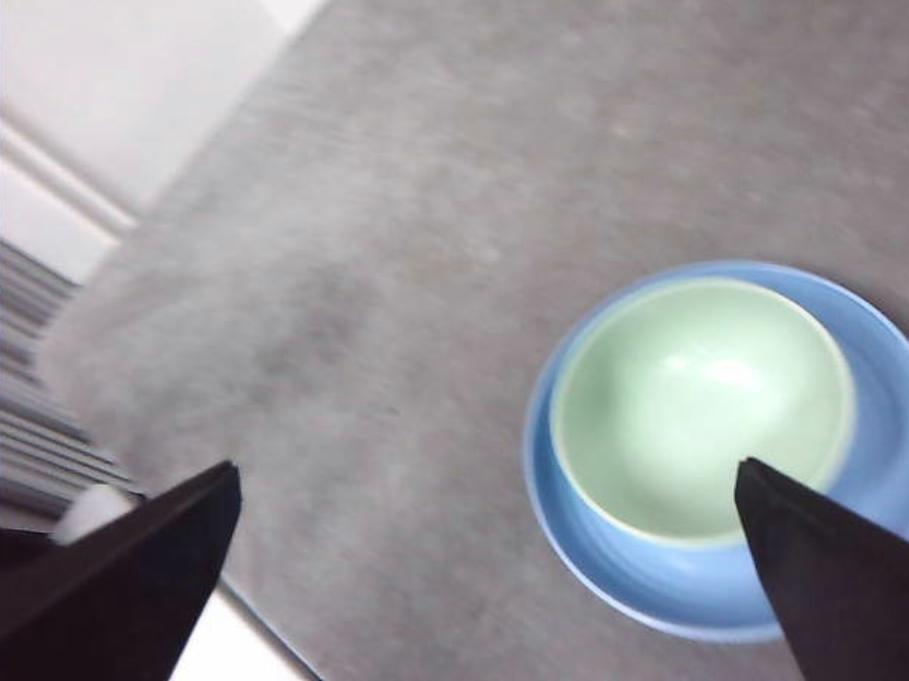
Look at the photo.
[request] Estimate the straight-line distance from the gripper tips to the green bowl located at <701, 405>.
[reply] 28.0 centimeters.
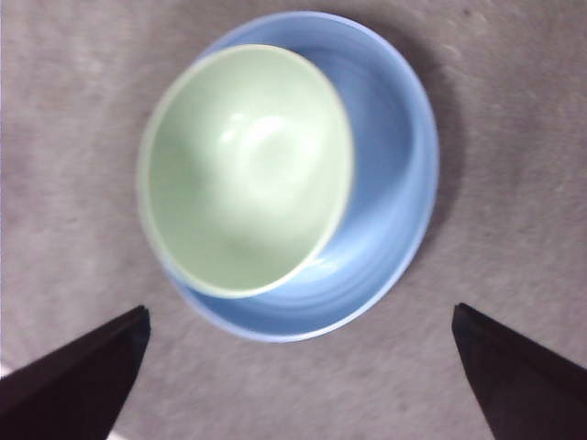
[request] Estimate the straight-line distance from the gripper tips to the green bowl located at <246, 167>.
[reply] 18.7 centimeters.
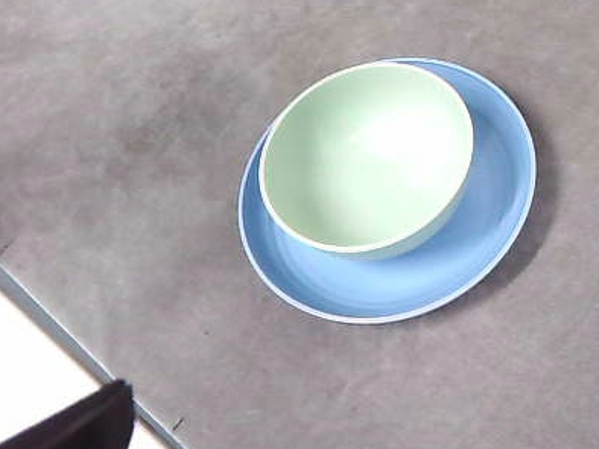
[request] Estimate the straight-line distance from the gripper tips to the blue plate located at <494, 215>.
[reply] 32.3 centimeters.
